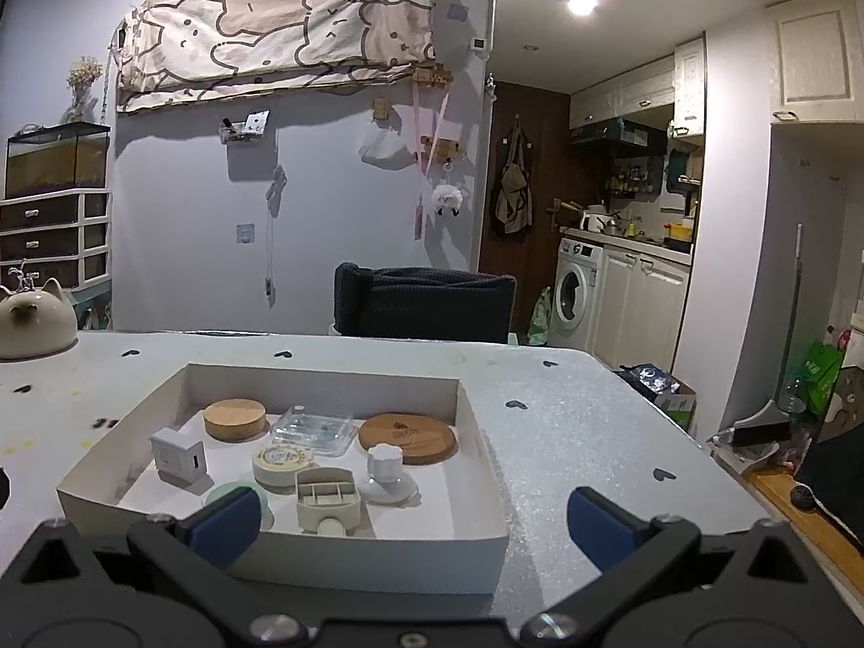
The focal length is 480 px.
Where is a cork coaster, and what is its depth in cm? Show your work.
Position in the image: (408, 435)
Edges: (358, 435), (457, 442)
Span in the image = √((457 − 358)² + (442 − 435)²) = 99 px
Actual span ≈ 9.8 cm
Distance = focal length × actual span ÷ span in the image = 480 × 9.8 ÷ 99 = 47.5 cm
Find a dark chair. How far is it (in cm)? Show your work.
Position in the image: (424, 304)
Edges: (333, 298), (513, 310)
Span in the image = √((513 − 333)² + (310 − 298)²) = 180 px
Actual span ≈ 37.0 cm
Distance = focal length × actual span ÷ span in the image = 480 × 37.0 ÷ 180 = 98.7 cm
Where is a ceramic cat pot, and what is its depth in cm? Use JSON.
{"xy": [31, 320], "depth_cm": 57.9}
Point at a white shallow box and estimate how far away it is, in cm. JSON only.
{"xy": [369, 563], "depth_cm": 26.8}
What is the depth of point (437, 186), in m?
1.261
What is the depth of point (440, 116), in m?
1.194
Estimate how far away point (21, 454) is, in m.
0.361
